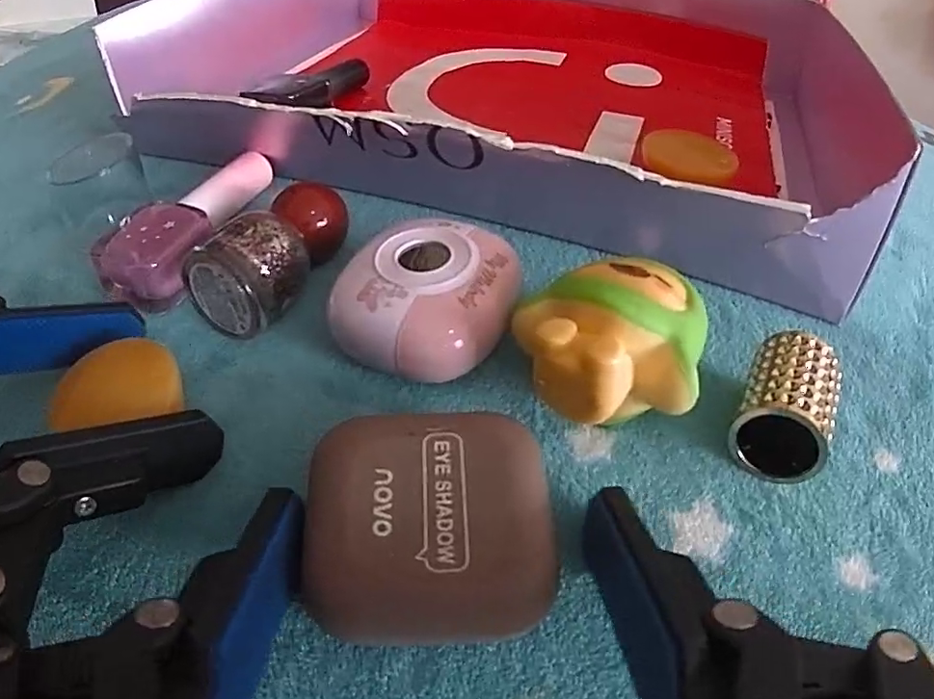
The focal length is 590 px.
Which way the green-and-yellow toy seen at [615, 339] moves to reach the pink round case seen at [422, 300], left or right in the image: left.
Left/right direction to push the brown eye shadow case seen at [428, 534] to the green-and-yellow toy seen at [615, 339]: right.
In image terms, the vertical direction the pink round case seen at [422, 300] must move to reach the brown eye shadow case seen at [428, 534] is down.
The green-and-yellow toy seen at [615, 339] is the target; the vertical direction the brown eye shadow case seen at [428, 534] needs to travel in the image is up.
